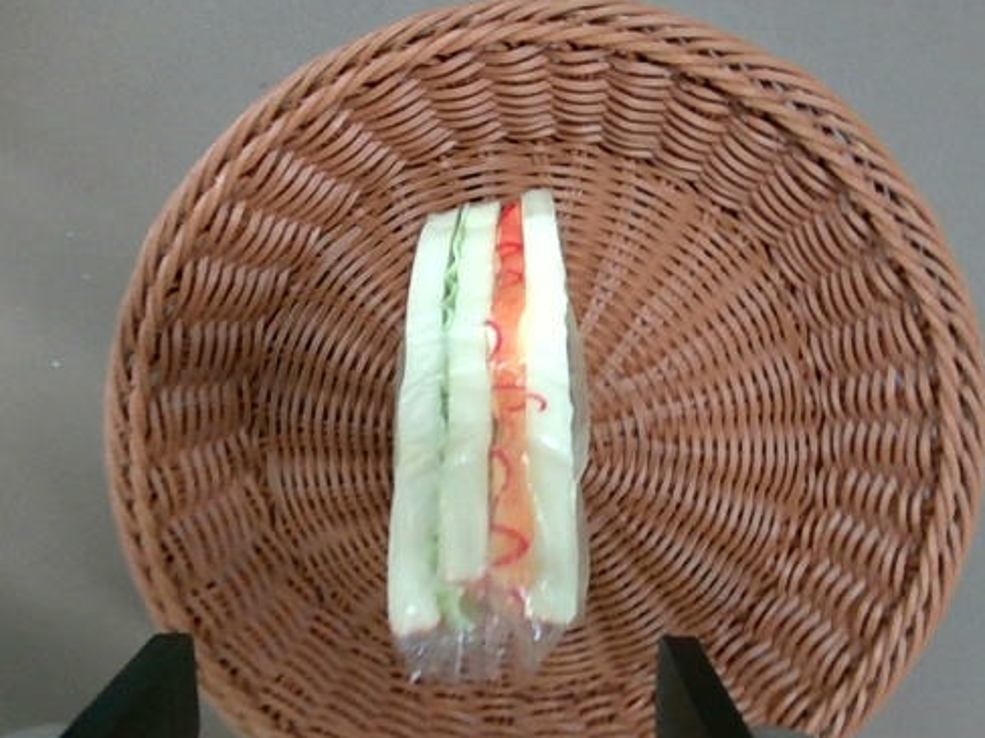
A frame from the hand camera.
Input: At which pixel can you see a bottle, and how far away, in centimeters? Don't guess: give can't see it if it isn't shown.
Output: can't see it
Input: At which pixel can you see the sandwich, and how far away, in centimeters? Don't guess: give can't see it if it isn't shown.
Output: (486, 435), 21 centimetres
Input: basket visible? Return a boolean.
Output: True
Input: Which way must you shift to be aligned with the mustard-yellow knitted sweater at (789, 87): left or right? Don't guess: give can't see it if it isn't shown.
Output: can't see it
